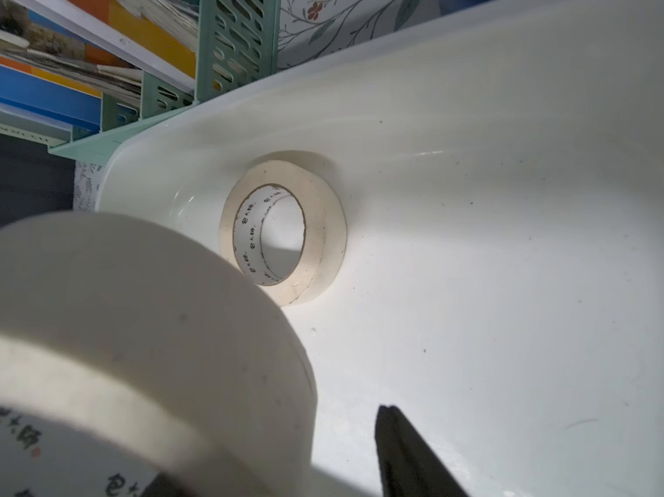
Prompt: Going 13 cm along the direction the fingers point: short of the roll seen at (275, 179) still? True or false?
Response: True.

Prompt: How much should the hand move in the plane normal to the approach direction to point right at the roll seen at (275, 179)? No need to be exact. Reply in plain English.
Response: To center the roll seen at (275, 179) on the tool axis, the gripper moves 3 cm to the left and 3 cm up.

